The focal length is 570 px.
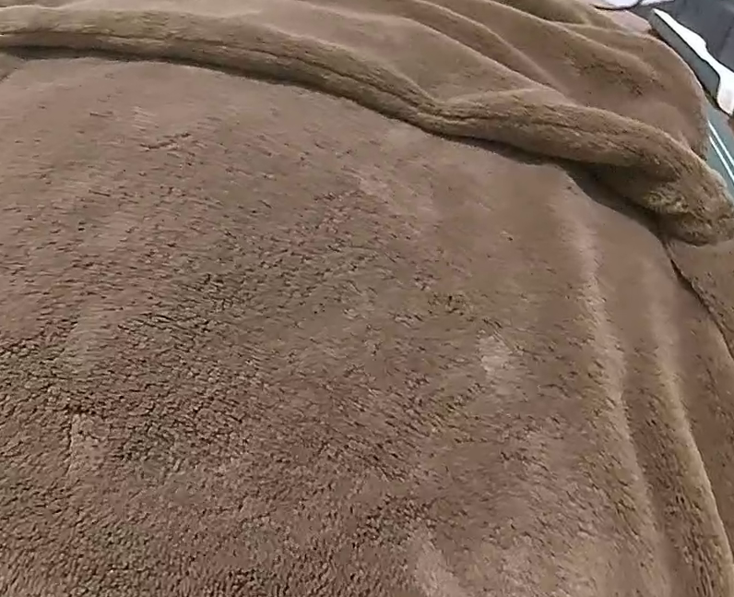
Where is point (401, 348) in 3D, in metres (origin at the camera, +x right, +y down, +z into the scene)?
(0.009, 0.012, 0.140)

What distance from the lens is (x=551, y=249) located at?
179 millimetres

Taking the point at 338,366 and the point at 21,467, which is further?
the point at 338,366

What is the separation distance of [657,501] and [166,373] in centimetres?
12.5

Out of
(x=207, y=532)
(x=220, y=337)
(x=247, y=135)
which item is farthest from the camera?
(x=247, y=135)

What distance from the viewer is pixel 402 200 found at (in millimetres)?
180

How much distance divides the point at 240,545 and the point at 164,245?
0.284 ft

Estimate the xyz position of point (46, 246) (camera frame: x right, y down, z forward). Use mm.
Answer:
(-90, -19, 145)

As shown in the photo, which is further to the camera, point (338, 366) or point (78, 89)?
point (78, 89)

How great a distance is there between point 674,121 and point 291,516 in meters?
0.253

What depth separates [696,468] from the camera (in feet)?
0.420

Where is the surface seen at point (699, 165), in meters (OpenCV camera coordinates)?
(0.127, -0.059, 0.187)

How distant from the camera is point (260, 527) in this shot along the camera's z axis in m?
0.103

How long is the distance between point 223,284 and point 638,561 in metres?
0.124

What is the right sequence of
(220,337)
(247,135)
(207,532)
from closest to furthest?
(207,532), (220,337), (247,135)

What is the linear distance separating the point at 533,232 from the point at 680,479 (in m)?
0.089

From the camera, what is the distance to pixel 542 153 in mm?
213

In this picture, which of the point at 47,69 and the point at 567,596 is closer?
the point at 567,596

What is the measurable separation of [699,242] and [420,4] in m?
0.168

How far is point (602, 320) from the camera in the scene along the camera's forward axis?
16.1 centimetres

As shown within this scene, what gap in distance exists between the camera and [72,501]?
9.8 cm

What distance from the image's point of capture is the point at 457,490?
0.118 m

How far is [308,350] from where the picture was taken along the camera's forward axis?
13.4cm
